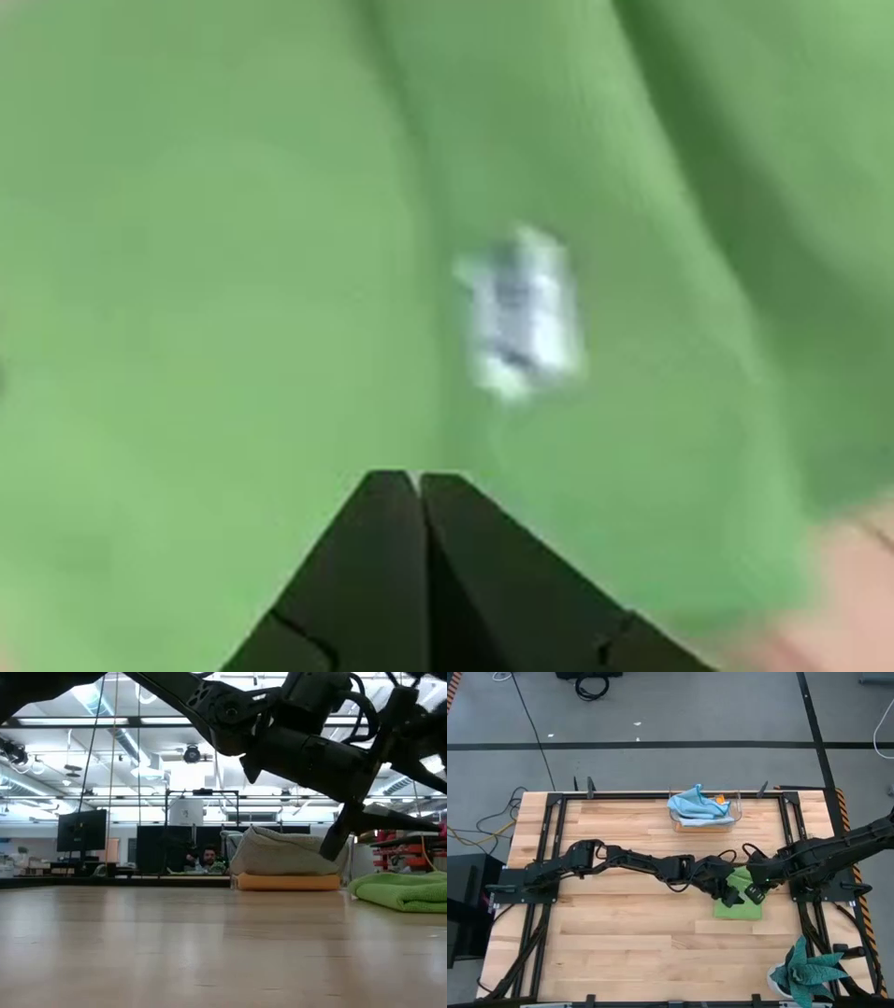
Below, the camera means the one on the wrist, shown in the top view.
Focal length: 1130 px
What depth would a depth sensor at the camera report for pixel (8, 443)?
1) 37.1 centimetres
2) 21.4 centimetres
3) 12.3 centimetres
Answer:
2) 21.4 centimetres
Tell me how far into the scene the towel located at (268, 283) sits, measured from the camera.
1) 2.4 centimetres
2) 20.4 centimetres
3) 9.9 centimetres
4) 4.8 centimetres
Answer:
2) 20.4 centimetres
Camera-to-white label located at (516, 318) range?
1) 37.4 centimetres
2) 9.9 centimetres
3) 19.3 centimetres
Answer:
3) 19.3 centimetres
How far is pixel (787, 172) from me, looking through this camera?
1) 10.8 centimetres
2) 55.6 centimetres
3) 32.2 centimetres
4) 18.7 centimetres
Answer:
4) 18.7 centimetres
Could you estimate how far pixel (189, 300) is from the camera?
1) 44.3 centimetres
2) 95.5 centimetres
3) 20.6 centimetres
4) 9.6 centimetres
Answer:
3) 20.6 centimetres
